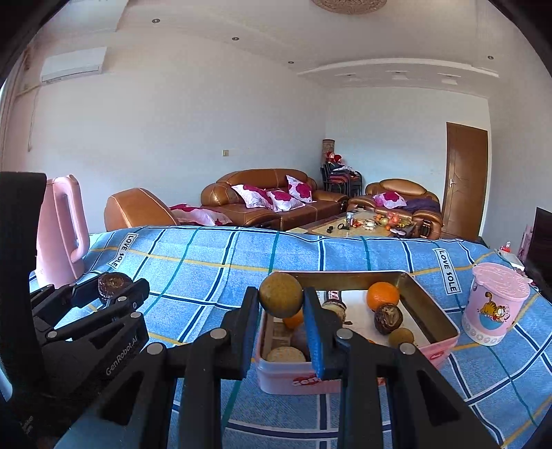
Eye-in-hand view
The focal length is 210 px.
(1) Could you tell me the width of the tan round fruit? (Unit: mm)
Solution: Probably around 26mm.
(2) Tell me how far into the scene the pink tin sits, measured from the camera. (Unit: mm)
Solution: Looks like 132mm.
